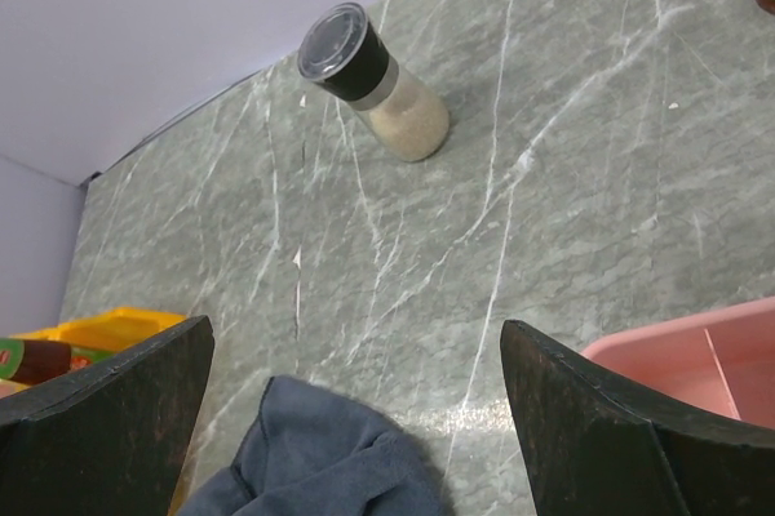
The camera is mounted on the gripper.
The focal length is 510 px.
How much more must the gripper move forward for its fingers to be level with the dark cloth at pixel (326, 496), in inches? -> Around 1.0 in
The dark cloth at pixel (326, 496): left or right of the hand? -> Left
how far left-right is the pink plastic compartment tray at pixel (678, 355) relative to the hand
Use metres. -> Right 0.155 m
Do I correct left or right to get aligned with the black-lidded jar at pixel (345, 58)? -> Left
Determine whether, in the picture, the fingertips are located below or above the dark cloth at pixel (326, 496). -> Above
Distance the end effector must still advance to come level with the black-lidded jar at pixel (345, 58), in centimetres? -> Around 24.9 cm
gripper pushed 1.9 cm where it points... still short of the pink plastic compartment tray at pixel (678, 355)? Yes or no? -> Yes
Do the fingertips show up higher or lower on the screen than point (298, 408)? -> Higher
